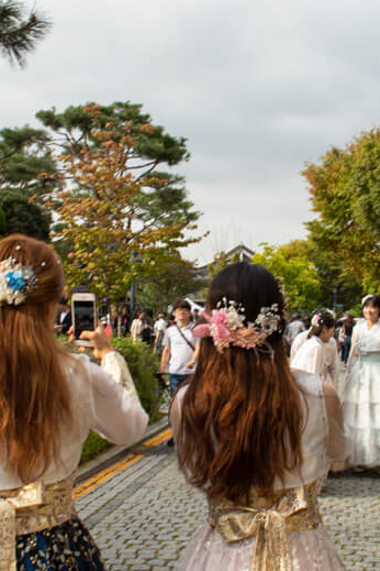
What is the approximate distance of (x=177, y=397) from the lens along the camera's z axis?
2455 millimetres

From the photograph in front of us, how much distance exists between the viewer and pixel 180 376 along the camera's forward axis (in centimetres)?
1038

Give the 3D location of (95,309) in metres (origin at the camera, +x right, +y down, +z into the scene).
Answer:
(-0.38, 0.10, 3.22)

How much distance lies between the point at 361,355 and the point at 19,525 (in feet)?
24.2

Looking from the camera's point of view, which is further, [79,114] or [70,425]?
[79,114]

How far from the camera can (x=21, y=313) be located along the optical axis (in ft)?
7.58

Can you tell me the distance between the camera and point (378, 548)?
19.3 feet

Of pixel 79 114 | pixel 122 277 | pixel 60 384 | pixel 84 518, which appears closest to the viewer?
pixel 60 384

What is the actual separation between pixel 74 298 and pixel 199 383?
0.97 m

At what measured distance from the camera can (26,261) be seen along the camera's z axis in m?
2.34

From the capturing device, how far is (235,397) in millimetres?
2291

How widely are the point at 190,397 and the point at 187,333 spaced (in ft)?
25.3

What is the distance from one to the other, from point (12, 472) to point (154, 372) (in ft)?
36.7

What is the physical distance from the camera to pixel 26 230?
33171 millimetres

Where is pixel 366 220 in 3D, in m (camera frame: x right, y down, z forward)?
(6.17, -2.26, 28.22)

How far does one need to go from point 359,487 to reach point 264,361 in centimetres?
630

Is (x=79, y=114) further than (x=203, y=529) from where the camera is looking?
Yes

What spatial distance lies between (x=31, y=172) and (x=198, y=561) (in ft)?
116

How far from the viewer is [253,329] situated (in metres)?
2.32

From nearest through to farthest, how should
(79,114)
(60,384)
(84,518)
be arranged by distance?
(60,384), (84,518), (79,114)

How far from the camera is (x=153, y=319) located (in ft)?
150

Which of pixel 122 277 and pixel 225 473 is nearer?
pixel 225 473

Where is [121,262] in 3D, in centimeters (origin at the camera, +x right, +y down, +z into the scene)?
(-222, -74, 2593)
